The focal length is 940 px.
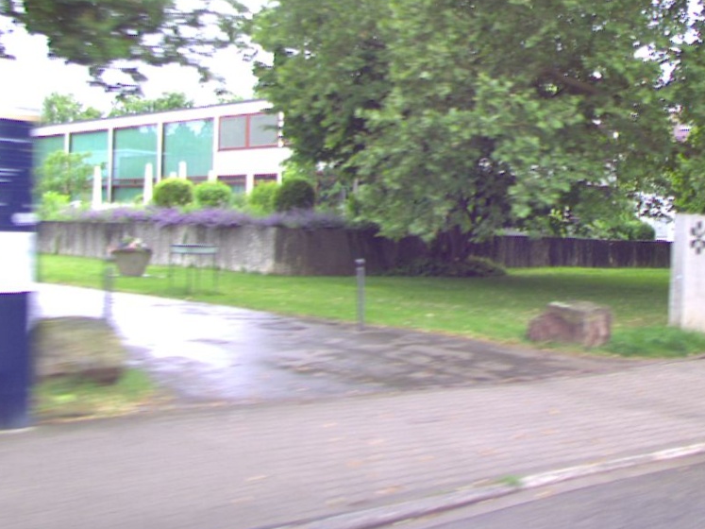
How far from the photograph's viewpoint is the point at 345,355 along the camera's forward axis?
1126cm

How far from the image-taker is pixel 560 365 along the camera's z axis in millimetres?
11010

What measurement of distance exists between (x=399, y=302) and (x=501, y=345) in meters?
6.25

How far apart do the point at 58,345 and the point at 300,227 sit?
2032 cm

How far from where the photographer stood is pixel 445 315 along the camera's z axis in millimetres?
16185

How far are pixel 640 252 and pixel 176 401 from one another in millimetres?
38074

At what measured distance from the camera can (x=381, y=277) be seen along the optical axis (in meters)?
26.4

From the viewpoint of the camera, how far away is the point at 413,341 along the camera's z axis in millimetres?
12924

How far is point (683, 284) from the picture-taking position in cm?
1385

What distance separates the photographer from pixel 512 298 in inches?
827

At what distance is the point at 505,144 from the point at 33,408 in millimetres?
11732

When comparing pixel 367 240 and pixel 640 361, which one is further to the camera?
pixel 367 240

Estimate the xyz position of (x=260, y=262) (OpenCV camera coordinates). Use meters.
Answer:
(-2.70, -0.07, 28.05)

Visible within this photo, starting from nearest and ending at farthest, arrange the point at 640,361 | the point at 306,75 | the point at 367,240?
the point at 640,361, the point at 306,75, the point at 367,240

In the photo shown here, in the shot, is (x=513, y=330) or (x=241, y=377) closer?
(x=241, y=377)

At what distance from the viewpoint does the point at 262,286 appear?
874 inches

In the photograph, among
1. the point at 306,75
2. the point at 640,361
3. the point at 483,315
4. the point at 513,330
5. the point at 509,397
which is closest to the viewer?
the point at 509,397

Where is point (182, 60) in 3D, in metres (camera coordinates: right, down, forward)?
(-2.29, -2.67, 12.93)

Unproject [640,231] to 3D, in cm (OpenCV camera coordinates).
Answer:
(1390, -152, 4443)

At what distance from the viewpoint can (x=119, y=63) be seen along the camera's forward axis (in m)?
14.3

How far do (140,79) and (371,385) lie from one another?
686 centimetres

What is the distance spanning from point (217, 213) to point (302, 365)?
19805 mm

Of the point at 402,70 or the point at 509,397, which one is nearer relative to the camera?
the point at 509,397
